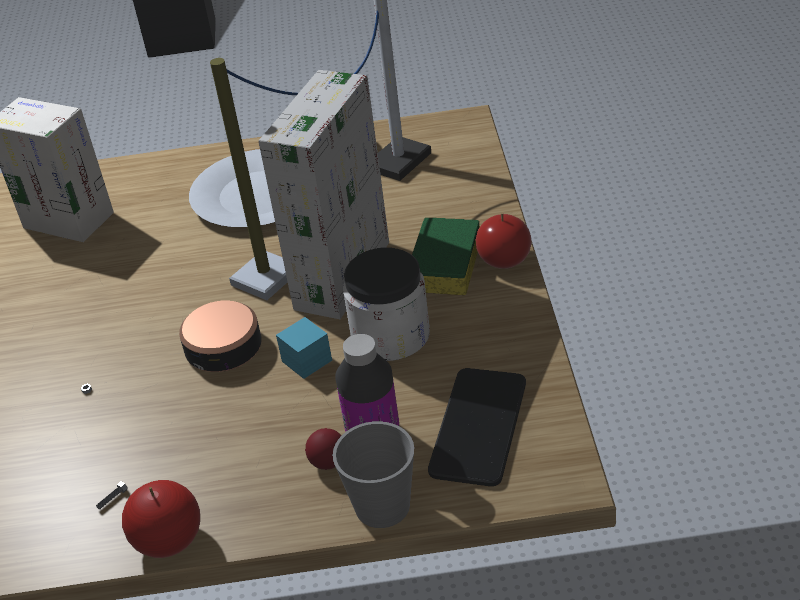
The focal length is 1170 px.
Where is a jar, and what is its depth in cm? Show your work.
Position in the image: (387, 301)
Opposite edges: (379, 248), (392, 360)
Apparent size = √((392 − 379)² + (360 − 248)²) = 113 px
True size ≈ 11.9 cm
Depth = focal length × true size ÷ apparent size = 1170 × 11.9 ÷ 113 = 123.2 cm
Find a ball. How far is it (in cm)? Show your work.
Position in the image: (322, 448)
Opposite edges: (317, 467), (326, 428)
Apparent size = √((326 − 317)² + (467 − 428)²) = 40 px
True size ≈ 3.8 cm
Depth = focal length × true size ÷ apparent size = 1170 × 3.8 ÷ 40 = 111.2 cm
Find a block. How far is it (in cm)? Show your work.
Position in the image: (304, 347)
Opposite edges: (291, 326), (318, 368)
Apparent size = √((318 − 291)² + (368 − 326)²) = 50 px
True size ≈ 5.3 cm
Depth = focal length × true size ÷ apparent size = 1170 × 5.3 ÷ 50 = 124.0 cm
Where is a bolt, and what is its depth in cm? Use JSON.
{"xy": [113, 494], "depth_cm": 113.2}
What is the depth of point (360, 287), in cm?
119.4
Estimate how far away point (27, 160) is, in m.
1.41
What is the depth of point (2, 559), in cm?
109.3
